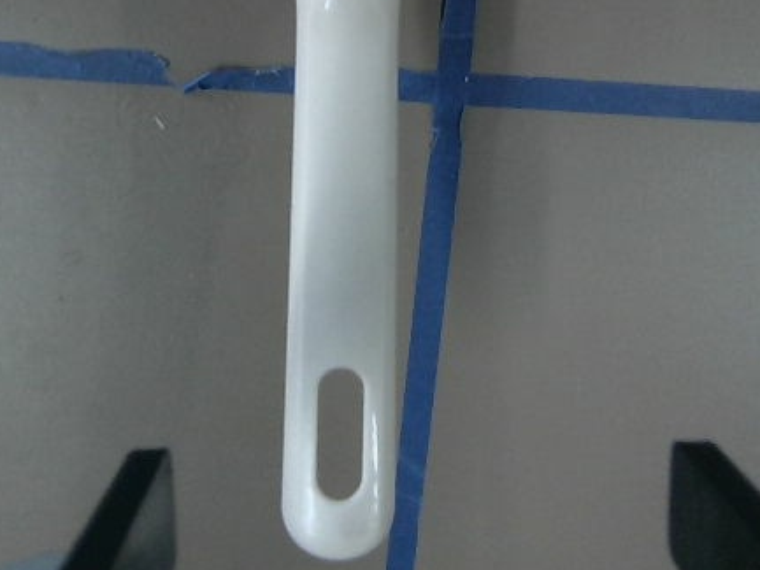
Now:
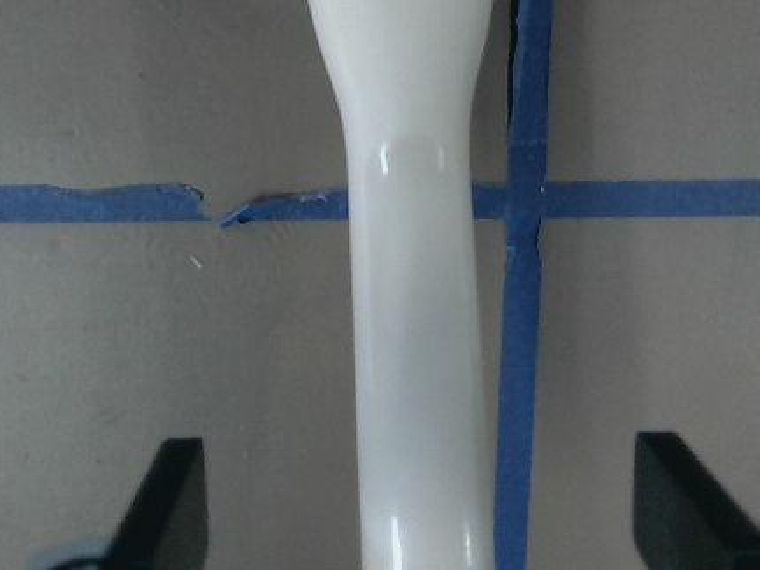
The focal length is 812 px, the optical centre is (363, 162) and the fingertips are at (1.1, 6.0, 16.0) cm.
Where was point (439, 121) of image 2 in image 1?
out of view
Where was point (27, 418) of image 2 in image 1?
out of view
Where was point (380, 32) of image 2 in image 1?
out of view
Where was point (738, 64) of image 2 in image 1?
out of view
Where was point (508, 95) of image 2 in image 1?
out of view
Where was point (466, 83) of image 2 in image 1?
out of view
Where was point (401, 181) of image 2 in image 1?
[339, 31]
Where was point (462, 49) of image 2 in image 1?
out of view
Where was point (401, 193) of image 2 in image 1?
[339, 41]
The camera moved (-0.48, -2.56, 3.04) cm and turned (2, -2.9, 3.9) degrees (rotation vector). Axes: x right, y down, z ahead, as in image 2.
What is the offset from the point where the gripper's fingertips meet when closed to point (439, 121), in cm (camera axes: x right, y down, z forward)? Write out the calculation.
Match in image 1: out of view, so can't triangulate
Estimated depth: about 14.2 cm
Right of the camera = (x - centre x) * depth / focal length = (439 - 363) * 14.2 / 812 = 1.3 cm
Down from the camera = (y - centre y) * depth / focal length = (121 - 162) * 14.2 / 812 = -0.7 cm
From the fingertips = (right, down, depth) - fingertips = (1.3, -0.7, 14.2) - (1.1, 6.0, 16.0) = (0.2, -6.7, -1.8) cm
Would the fingertips close on that exact spot? no
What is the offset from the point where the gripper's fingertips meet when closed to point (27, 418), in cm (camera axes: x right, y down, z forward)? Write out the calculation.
Match in image 1: out of view, so can't triangulate
Estimated depth: about 22.0 cm
Right of the camera = (x - centre x) * depth / focal length = (27 - 363) * 22.0 / 812 = -9.1 cm
Down from the camera = (y - centre y) * depth / focal length = (418 - 162) * 22.0 / 812 = 6.9 cm
From the fingertips = (right, down, depth) - fingertips = (-9.1, 6.9, 22.0) - (1.1, 6.0, 16.0) = (-10.2, 0.9, 6.0) cm
Would the fingertips close on that exact spot? no
